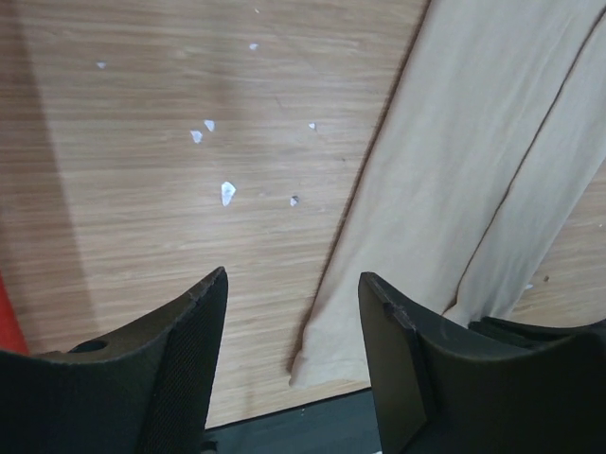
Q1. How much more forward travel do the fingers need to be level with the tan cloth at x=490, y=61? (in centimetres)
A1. 18.1 cm or so.

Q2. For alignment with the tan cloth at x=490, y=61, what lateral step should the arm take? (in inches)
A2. Approximately 5.5 in to the right.

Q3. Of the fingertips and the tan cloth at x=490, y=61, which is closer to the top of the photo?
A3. The tan cloth at x=490, y=61 is nearer the top of the photo than the fingertips.

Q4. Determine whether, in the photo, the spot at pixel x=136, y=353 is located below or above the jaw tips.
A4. The spot at pixel x=136, y=353 appears below the jaw tips in the photo.

